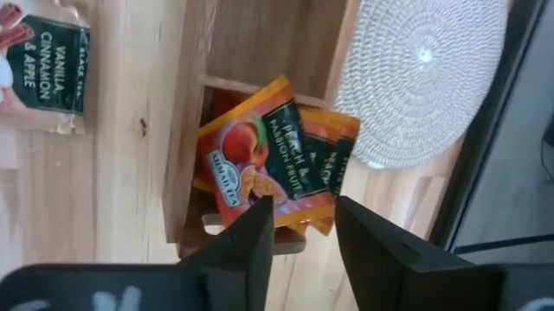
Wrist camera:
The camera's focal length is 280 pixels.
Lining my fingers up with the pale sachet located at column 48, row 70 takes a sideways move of 12 centimeters left.
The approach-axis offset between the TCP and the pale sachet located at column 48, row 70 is 5 centimeters.
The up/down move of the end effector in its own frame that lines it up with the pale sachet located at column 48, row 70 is 5 centimeters up.
